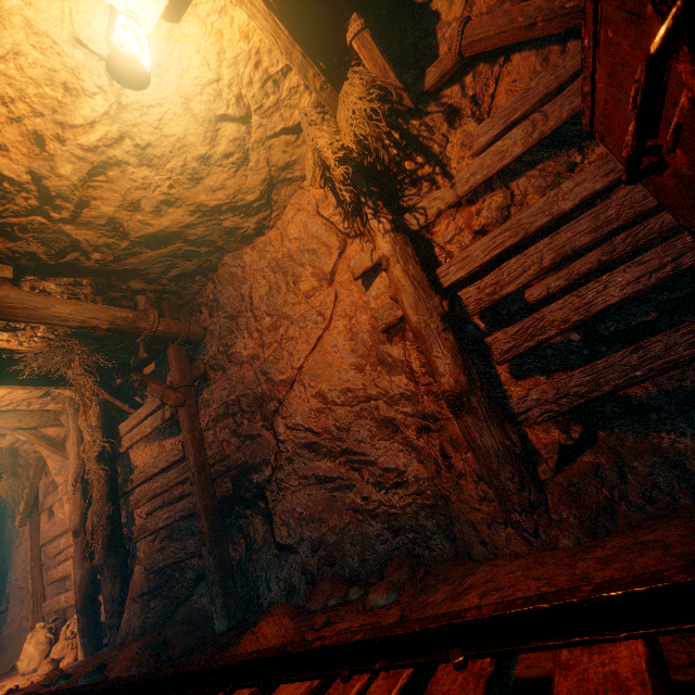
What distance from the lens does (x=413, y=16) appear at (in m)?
3.29

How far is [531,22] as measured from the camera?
264 centimetres

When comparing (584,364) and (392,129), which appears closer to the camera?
(584,364)

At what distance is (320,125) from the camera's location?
11.4 feet

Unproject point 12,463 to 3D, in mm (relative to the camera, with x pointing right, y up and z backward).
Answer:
(-7178, -2478, -7445)

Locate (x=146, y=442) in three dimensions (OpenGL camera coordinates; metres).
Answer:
(-3.56, -1.68, -6.14)

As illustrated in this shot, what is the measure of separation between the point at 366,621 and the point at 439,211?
3.40 meters

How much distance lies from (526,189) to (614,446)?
2240 millimetres

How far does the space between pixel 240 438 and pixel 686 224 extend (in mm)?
4879

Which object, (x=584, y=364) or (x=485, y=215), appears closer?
(x=584, y=364)

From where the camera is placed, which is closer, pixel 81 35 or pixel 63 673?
pixel 81 35

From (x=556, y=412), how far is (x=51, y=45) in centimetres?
464

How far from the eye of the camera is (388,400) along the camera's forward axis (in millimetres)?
3783

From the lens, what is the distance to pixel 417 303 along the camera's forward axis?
295 cm

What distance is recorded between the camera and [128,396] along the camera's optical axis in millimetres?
6258

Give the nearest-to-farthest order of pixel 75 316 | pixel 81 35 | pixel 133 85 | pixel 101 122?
pixel 133 85 → pixel 81 35 → pixel 101 122 → pixel 75 316

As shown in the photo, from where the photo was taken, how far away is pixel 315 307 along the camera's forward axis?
455cm

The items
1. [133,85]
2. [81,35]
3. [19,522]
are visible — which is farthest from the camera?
[19,522]

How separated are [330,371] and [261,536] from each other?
2.35 meters

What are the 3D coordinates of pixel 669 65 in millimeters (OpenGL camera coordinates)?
(706, 618, -762)

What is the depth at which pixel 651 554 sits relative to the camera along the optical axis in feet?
5.75

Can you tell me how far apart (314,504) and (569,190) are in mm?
4033

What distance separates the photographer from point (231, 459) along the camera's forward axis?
15.0 feet
